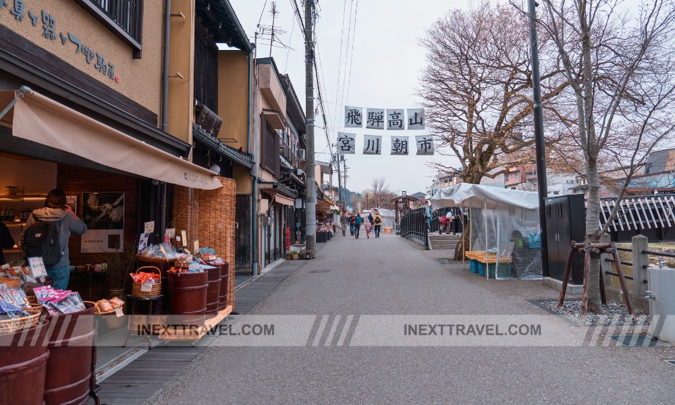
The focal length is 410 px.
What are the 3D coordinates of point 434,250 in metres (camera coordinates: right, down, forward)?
(4.67, 2.33, 19.56)

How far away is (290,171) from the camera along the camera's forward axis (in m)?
19.3

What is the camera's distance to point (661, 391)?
372cm

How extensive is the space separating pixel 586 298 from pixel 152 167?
21.5 ft

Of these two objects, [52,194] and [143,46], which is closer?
[52,194]

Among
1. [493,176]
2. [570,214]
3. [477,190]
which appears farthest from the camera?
[493,176]

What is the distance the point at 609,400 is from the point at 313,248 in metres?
13.6

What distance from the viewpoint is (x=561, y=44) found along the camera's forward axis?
6.95 metres

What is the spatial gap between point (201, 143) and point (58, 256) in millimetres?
4672

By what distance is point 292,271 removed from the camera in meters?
12.9

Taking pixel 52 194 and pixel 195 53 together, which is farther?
pixel 195 53

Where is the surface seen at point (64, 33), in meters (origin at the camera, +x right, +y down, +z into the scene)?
(-3.06, -1.89, 4.54)

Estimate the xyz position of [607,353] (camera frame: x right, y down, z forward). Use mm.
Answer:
(3200, 1790, 4812)

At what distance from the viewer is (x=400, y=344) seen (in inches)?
207

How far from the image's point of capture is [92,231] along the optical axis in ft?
21.7

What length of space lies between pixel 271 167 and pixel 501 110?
8.06m

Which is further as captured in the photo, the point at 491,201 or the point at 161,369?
the point at 491,201

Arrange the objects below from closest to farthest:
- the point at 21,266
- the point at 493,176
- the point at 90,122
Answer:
the point at 90,122
the point at 21,266
the point at 493,176

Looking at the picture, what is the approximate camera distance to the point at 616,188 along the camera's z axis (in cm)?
1310

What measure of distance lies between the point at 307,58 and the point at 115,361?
14.4 meters

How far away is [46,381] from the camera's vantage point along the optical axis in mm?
2949

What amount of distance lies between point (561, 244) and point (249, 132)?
859 cm

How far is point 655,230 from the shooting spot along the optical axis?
1472cm
